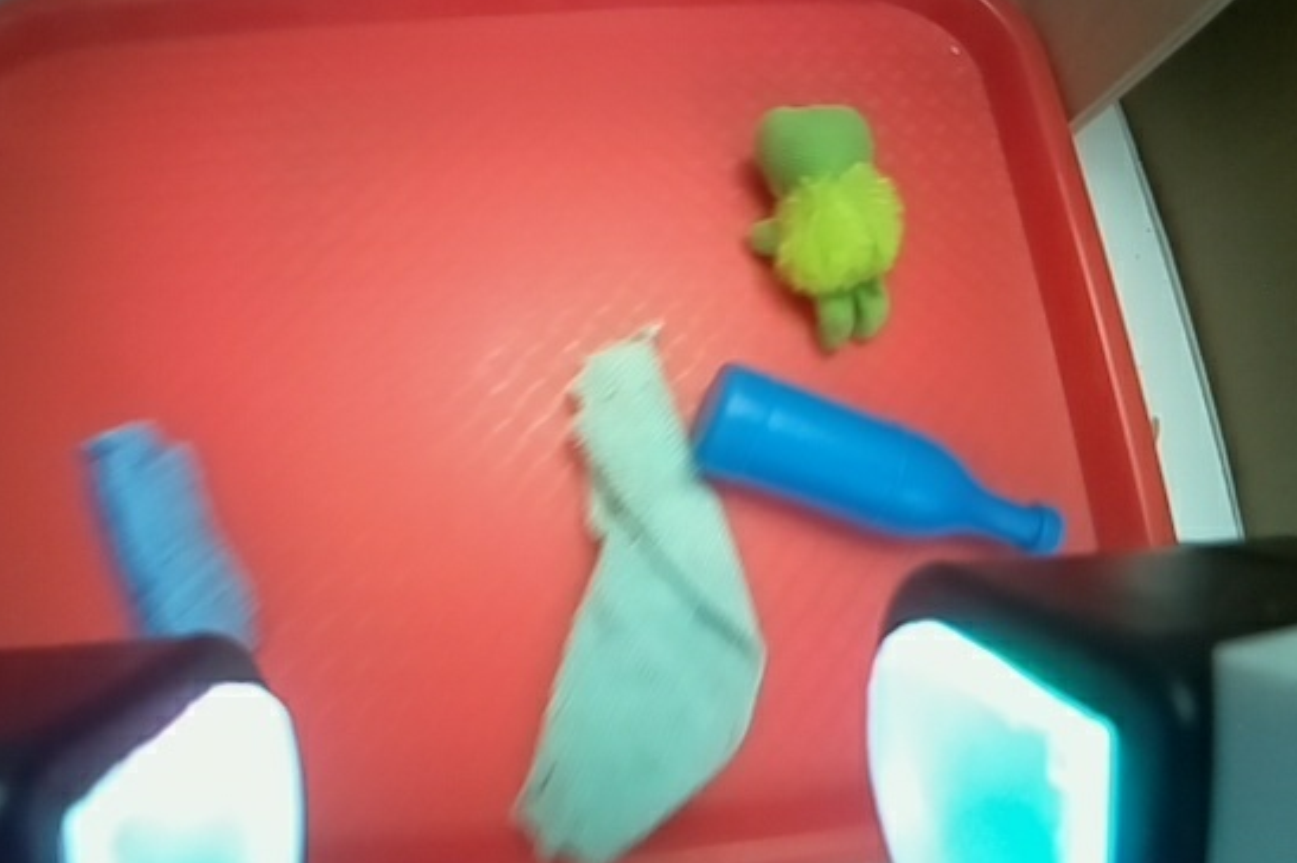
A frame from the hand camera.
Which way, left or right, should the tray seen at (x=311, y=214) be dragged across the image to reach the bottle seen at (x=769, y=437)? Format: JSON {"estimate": "right"}
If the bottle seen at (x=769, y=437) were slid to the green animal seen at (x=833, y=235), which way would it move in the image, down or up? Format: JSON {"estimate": "up"}
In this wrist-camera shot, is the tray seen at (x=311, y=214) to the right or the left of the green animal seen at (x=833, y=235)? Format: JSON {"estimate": "left"}
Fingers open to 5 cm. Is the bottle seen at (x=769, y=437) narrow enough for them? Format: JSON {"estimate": true}
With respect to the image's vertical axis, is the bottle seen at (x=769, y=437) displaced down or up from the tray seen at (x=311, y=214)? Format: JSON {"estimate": "down"}
